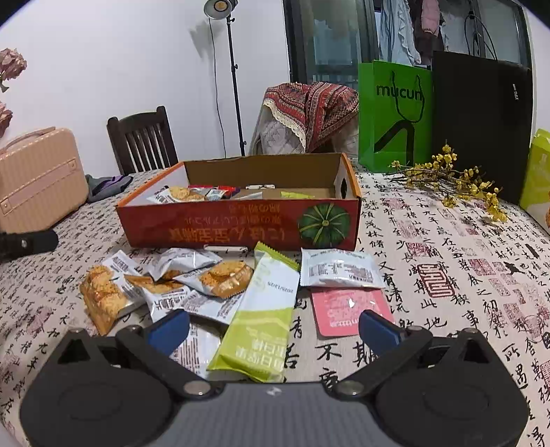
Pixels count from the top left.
distance from camera to the spot at (83, 137)	0.722 meters
the spot at (245, 332) or the spot at (121, 142) farther away	the spot at (121, 142)
the spot at (220, 214) camera distance	0.300 meters
the spot at (165, 264) observed depth	0.255 meters
